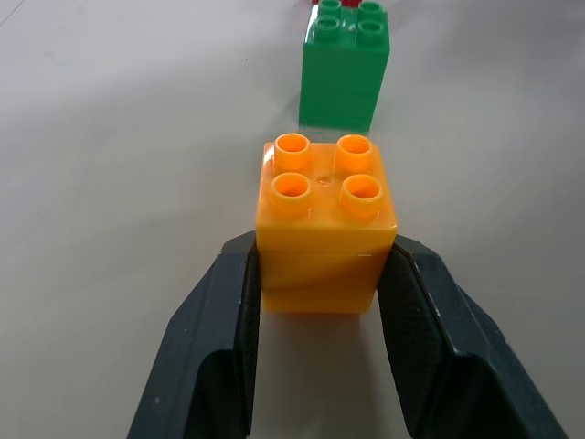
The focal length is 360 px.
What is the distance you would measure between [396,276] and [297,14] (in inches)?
8.15

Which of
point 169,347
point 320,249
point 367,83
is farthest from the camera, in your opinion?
point 367,83

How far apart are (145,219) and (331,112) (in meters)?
0.088

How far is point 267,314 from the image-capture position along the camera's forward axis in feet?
0.321

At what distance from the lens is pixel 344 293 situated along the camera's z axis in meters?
0.098

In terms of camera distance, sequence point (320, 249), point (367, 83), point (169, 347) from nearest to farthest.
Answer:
point (169, 347) → point (320, 249) → point (367, 83)

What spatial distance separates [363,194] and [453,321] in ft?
0.119

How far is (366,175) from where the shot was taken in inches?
3.56

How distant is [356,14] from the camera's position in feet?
0.485

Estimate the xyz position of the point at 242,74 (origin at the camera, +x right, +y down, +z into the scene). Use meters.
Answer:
(-0.026, -0.077, 0.188)

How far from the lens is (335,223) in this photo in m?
0.080

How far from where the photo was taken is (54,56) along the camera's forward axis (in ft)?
0.668

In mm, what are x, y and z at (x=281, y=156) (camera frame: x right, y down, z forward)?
(-3, -16, 91)

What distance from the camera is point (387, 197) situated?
87 millimetres

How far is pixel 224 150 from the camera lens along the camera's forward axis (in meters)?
0.154

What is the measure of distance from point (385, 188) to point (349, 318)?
0.036 meters

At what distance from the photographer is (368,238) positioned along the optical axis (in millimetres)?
81

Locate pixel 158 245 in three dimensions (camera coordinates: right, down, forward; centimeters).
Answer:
(-4.4, 0.8, 11.8)

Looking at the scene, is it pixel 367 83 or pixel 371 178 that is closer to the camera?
pixel 371 178

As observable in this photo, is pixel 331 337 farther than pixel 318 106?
No

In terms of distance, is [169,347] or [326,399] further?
[326,399]

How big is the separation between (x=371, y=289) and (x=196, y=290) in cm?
4.8
